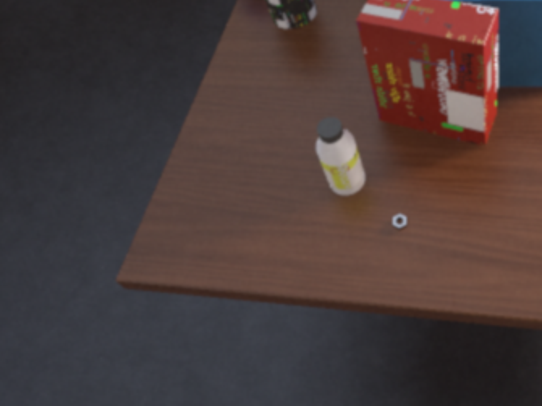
Q1. Length of the straight line joining pixel (521, 21) and the box located at (432, 63)? No need to be exact. Reply in plain English.
A1. The segment joining pixel (521, 21) and the box located at (432, 63) has a length of 14 centimetres.

Q2. Work out which of pixel (384, 382) and the box located at (432, 63) is closer to the camera. Reply in plain English.
A2. Measured from the camera, the closer of pixel (384, 382) and the box located at (432, 63) is the box located at (432, 63).

Q3. The bottle located at (338, 157) from pixel (520, 65), distance? No need to be exact. Reply in plain English.
A3. In the real scene, the bottle located at (338, 157) and pixel (520, 65) are separated by 29 centimetres, point to point.

Q4. What's the range from the camera to the bottle located at (338, 157)? No need to be exact. Reply in plain English.
A4. In this image, the depth of the bottle located at (338, 157) is roughly 75 centimetres.

Q5. What distance separates pixel (500, 29) from pixel (403, 227)? No need to be exact. Reply in plain English.
A5. The vector from pixel (500, 29) to pixel (403, 227) has a length of 28 centimetres.

